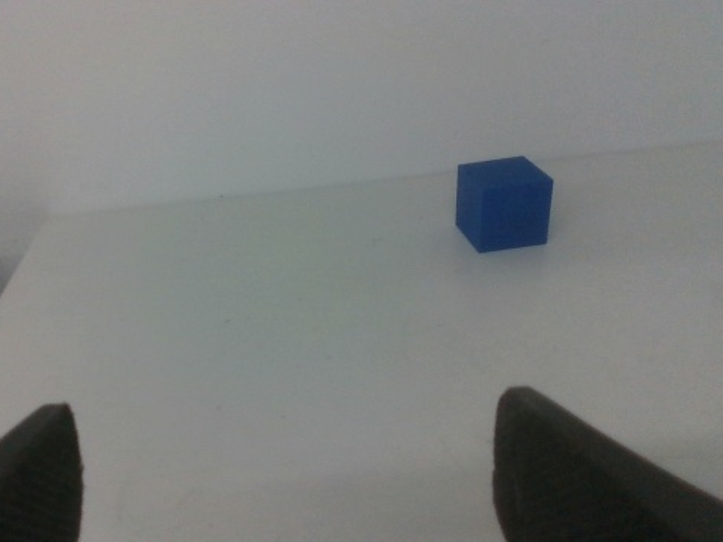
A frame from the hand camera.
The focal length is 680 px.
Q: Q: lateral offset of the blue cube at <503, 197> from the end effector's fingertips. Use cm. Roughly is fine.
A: Right 16 centimeters.
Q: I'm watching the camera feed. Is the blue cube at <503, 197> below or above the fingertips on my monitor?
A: Above.
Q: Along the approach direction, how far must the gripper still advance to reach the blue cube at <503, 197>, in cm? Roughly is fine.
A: ~37 centimeters.
